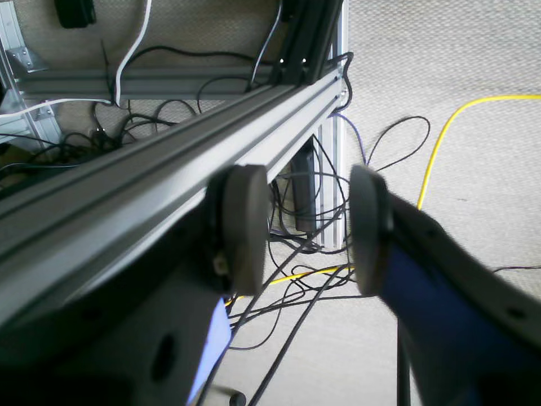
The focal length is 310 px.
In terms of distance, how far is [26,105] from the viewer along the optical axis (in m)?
0.874

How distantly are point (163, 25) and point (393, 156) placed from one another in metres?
0.535

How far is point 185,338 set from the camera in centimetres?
8.0

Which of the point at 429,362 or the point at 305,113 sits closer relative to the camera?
the point at 429,362

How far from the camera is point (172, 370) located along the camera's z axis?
0.246 feet

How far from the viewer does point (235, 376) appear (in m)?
1.250

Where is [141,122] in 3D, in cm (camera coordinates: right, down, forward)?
(-30.5, -19.4, 78.2)

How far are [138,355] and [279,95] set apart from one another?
0.288m

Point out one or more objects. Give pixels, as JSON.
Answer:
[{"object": "aluminium frame rail", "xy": [114, 185]}, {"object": "yellow cable", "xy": [446, 127]}]

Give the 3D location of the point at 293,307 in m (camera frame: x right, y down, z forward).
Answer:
(0.072, 0.314, 0.931)

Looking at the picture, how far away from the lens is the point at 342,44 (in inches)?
20.60

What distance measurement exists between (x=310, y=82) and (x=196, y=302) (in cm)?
34.0

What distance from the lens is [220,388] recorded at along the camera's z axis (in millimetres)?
1332

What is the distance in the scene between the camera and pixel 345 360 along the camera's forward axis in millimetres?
980

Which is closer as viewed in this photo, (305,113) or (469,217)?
(305,113)

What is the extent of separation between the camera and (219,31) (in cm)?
61.4

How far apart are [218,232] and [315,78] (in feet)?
1.124
